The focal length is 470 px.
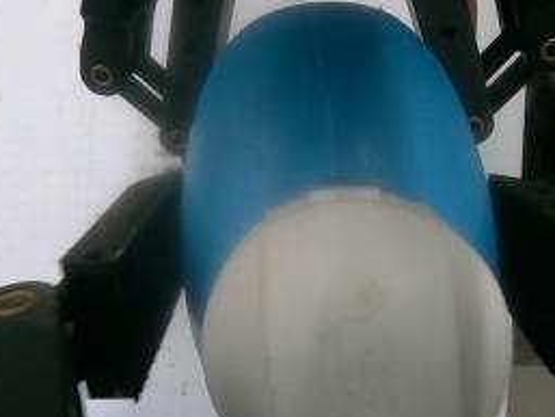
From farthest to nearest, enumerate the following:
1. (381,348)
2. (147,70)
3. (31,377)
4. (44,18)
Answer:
(44,18) > (147,70) > (31,377) > (381,348)

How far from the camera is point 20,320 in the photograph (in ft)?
0.257

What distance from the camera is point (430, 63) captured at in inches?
2.95

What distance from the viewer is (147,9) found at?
88 millimetres

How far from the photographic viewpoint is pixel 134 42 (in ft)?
0.290

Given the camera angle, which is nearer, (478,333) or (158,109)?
(478,333)

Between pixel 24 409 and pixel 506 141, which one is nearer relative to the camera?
pixel 24 409

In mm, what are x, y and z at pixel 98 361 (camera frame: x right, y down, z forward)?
(-33, 28, 88)

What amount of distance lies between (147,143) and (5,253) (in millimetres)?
135

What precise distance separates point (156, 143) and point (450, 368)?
312 millimetres

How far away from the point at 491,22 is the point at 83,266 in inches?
12.54

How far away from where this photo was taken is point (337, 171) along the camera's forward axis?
6.9 centimetres

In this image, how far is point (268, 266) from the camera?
57mm

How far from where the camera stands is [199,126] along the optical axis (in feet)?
0.264

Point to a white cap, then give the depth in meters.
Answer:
(359, 327), 0.047 meters

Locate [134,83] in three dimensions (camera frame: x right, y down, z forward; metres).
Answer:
(-0.028, -0.025, 0.093)

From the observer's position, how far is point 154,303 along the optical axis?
0.097m

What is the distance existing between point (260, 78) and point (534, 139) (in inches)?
17.75
